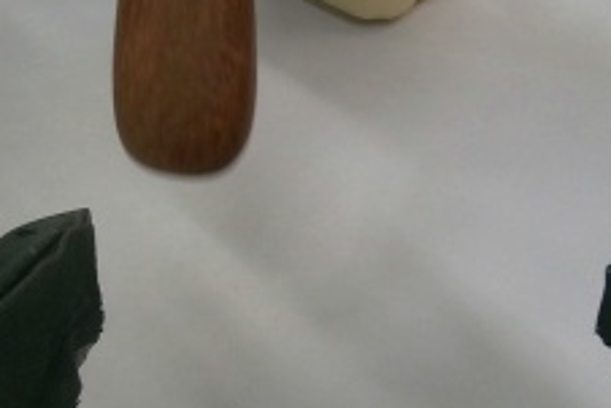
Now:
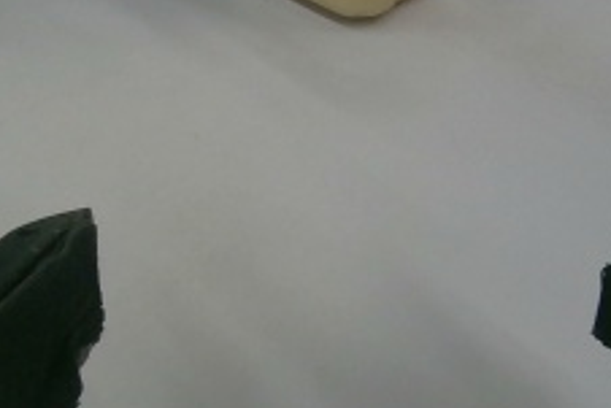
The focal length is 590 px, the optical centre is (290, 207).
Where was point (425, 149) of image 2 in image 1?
[450, 160]
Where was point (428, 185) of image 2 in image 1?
[454, 198]
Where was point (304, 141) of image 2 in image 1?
[325, 154]
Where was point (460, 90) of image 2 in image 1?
[484, 94]
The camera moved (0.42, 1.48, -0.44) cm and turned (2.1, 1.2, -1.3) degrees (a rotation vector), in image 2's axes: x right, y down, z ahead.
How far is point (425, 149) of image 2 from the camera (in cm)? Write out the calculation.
In image 1: (450, 160)
Lens distortion: small
Corrected for the turn = (450, 160) rotated by (-2.1, -1.2, 1.3) degrees = (437, 185)
Shift in y = 185 - 149 = 36 px
Pixels from centre = 185 - 207 = -22 px
Depth = (focal length * move down - pixels from centre * move ahead) / shift = (590 * 1.48 - (-22) * (-0.44)) / 36 = (873.2 - 9.68) / 36 = 863.52 / 36 = 24.0 cm
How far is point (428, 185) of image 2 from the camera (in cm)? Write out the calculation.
In image 1: (454, 198)
Lens distortion: small
Corrected for the turn = (454, 198) rotated by (-2.1, -1.2, 1.3) degrees = (441, 223)
Shift in y = 223 - 185 = 38 px
Pixels from centre = 223 - 207 = 16 px
Depth = (focal length * move down - pixels from centre * move ahead) / shift = (590 * 1.48 - 16 * (-0.44)) / 38 = (873.2 - (-7.04)) / 38 = 880.24 / 38 = 23.2 cm
